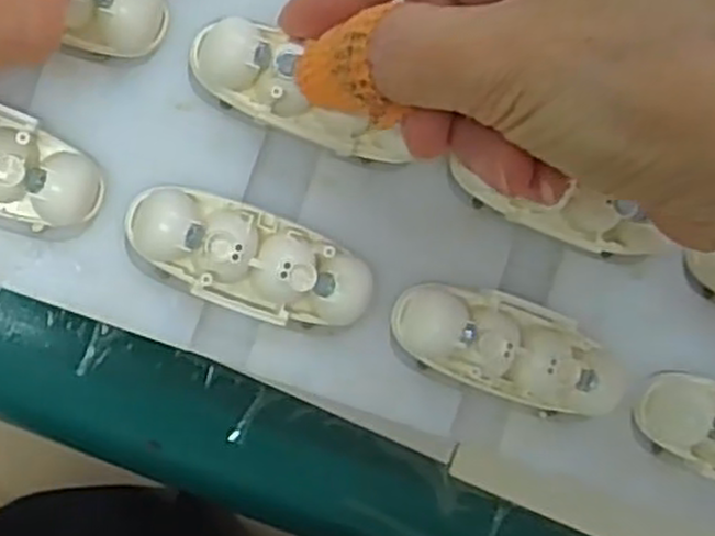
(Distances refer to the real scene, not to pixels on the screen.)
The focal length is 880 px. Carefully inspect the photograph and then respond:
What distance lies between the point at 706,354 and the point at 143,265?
15.9 centimetres

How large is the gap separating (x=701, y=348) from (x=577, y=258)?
4.4 centimetres

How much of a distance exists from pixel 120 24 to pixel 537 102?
0.332 feet

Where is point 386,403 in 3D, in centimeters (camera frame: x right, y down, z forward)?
(0.7, 3.6, 23.8)

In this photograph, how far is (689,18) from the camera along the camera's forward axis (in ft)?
0.48

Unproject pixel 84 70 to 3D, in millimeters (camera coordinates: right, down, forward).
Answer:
(-69, -49, 212)

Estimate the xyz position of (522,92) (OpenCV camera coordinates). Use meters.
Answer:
(0.029, -0.032, 0.164)

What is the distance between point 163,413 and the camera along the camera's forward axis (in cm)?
24.3

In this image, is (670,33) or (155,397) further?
(155,397)

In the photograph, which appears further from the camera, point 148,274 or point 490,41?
point 148,274

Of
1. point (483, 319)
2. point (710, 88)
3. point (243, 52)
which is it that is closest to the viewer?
point (710, 88)

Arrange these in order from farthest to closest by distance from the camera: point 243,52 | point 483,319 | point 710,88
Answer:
point 483,319 > point 243,52 > point 710,88

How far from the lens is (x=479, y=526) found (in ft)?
0.89

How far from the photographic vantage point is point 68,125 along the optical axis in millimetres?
211

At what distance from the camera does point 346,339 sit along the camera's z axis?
23.5cm

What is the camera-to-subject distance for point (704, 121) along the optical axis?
5.84 inches

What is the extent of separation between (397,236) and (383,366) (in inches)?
1.36

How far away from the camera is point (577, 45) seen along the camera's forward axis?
157 mm

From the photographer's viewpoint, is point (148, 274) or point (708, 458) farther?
point (708, 458)

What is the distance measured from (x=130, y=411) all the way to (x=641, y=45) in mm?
162

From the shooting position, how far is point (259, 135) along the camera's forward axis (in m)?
0.23

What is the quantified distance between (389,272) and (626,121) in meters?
0.09

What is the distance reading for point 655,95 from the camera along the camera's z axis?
0.15 metres
